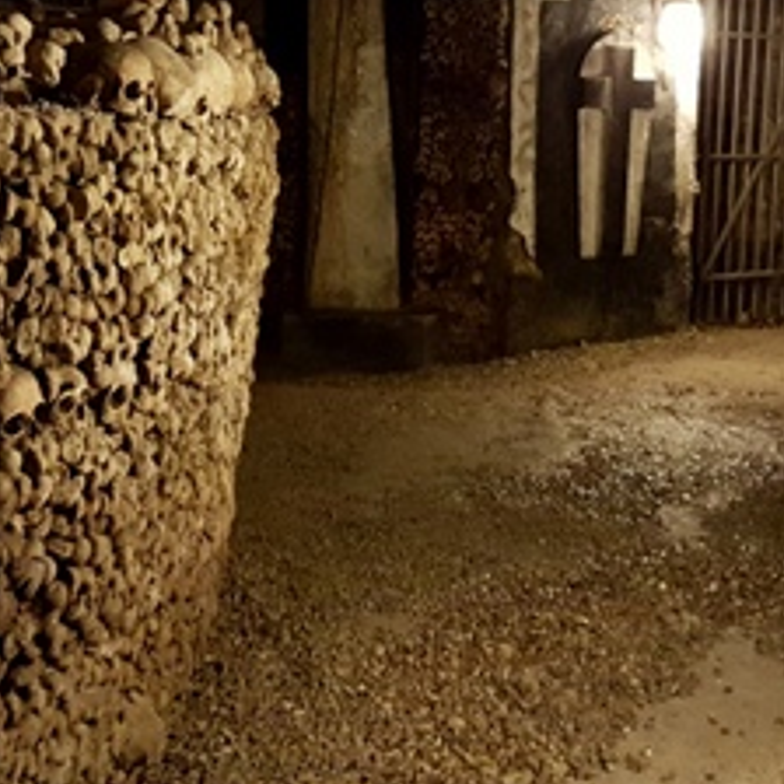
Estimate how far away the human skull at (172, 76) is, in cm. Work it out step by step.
Endpoints: (155, 37), (183, 117)
Real size ≈ 23.0 cm
Size in pixels = sqrt((183 - 155)^2 + (117 - 37)^2) = 85 px
Focal length ≈ 1420 px
Distance from the camera = focal length * real size / size in pixels = 1420 * 23.0 / 85 = 384.2 cm
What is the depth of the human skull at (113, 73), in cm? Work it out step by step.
Endpoints: (121, 40), (121, 114)
Real size ≈ 19.1 cm
Size in pixels = 114 - 40 = 74 px
Distance from the camera = focal length * real size / size in pixels = 1420 * 19.1 / 74 = 366.5 cm
